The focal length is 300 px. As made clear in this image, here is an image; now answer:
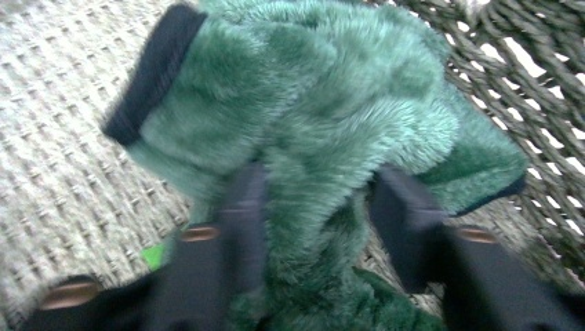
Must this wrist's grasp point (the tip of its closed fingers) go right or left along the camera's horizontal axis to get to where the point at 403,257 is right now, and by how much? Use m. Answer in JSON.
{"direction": "right", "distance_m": 0.019}

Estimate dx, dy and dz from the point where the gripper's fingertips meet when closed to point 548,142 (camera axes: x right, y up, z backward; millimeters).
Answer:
(94, 17, -7)

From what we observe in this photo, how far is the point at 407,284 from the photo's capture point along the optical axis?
7.6cm

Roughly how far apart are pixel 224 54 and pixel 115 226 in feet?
0.42

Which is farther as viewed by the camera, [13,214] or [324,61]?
[13,214]

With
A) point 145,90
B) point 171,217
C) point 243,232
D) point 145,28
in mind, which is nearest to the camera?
point 243,232

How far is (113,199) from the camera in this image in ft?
0.56

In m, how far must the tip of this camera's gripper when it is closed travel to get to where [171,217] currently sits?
0.10

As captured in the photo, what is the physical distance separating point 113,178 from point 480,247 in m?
0.18

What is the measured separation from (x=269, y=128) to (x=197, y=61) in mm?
31

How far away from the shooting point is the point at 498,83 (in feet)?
0.41

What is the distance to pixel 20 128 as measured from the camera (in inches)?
7.14

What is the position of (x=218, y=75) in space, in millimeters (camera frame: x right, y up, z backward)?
(-23, 28, -93)

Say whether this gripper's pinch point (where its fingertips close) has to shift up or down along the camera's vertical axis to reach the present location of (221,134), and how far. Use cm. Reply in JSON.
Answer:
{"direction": "up", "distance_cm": 1.8}

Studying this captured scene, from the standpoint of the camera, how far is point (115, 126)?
101 mm

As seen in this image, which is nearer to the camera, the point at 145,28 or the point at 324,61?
the point at 324,61

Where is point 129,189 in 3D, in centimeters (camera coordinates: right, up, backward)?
(-9.4, -1.4, -17.1)

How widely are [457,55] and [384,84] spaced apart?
6.6 cm

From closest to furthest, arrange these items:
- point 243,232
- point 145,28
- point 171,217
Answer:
point 243,232
point 171,217
point 145,28

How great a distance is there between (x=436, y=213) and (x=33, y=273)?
20.5 cm

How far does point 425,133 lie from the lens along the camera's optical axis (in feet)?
0.30

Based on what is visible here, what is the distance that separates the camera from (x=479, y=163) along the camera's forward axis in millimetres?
97

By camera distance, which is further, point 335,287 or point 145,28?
point 145,28

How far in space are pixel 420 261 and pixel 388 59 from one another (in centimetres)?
6.6

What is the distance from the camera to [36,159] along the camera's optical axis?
6.97 inches

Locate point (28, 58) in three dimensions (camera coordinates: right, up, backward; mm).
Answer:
(-169, 69, -190)

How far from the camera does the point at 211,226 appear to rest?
0.226 feet
